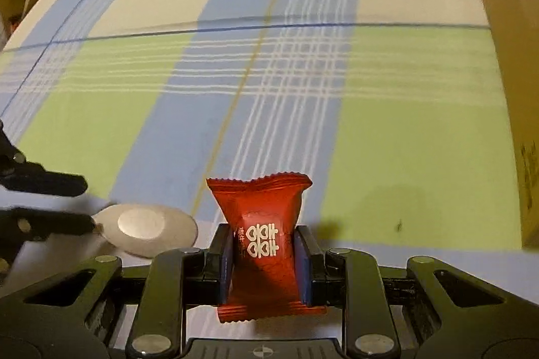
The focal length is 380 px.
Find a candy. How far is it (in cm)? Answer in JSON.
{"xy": [262, 210], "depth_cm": 14.1}
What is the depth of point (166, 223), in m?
0.22
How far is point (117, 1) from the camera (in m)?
0.41
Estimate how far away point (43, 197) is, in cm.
26.8
